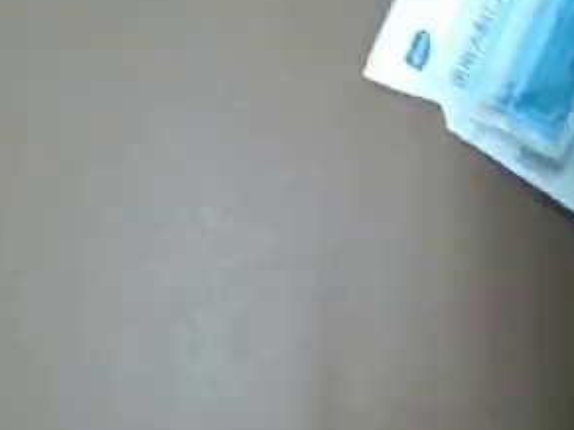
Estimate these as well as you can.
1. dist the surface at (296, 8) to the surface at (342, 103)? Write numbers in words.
Seven centimetres
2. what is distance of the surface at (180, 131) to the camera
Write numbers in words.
Fifty-five centimetres
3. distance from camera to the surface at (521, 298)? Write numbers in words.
Fifty-five centimetres
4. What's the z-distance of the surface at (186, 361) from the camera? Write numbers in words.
Fifty-eight centimetres
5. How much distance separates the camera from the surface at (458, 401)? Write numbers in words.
Fifty-six centimetres
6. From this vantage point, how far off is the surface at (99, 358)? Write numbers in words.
Fifty-nine centimetres
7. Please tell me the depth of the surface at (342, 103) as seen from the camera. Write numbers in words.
Fifty-four centimetres
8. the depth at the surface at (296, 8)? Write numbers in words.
Fifty-three centimetres
